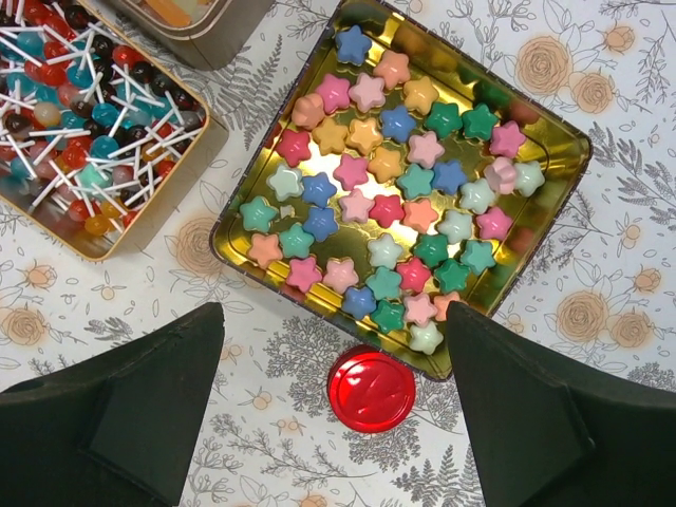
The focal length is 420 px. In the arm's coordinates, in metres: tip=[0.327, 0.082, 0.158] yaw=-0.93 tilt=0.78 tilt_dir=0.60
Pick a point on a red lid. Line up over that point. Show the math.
Red lid: pixel (372, 388)
Where the gripper would land: (328, 269)
Offset right in the image ≈ 0.031 m
Offset up in the image ≈ -0.086 m
Image right, in the arm's axes = (cos(yaw), sin(yaw)) = (cos(-0.93), sin(-0.93)) = (0.598, -0.802)
Image up, in the arm's axes = (-sin(yaw), cos(yaw)) = (0.802, 0.598)
Move = offset right × image right + offset up × image up = 0.031 × (0.598, -0.802) + (-0.086) × (0.802, 0.598) = (-0.050, -0.076) m
Target = tip + move = (0.327, 0.082) + (-0.050, -0.076) = (0.277, 0.006) m
Length of the move = √((-0.050)² + (-0.076)²) = 0.091 m
Lined up already (within 0.02 m)? 0.091 ≥ 0.02, so no
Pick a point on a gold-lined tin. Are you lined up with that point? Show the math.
Gold-lined tin: pixel (557, 145)
Where the gripper would land: (328, 269)
Offset right in the image ≈ 0.143 m
Offset up in the image ≈ 0.081 m
Image right, in the arm's axes = (cos(yaw), sin(yaw)) = (cos(-0.93), sin(-0.93)) = (0.598, -0.802)
Image up, in the arm's axes = (-sin(yaw), cos(yaw)) = (0.802, 0.598)
Move = offset right × image right + offset up × image up = 0.143 × (0.598, -0.802) + 0.081 × (0.802, 0.598) = (0.150, -0.066) m
Target = tip + move = (0.327, 0.082) + (0.150, -0.066) = (0.477, 0.016) m
Length of the move = √(0.150² + (-0.066)²) = 0.164 m
Lined up (within 0.02 m)? 0.164 ≥ 0.02, so no
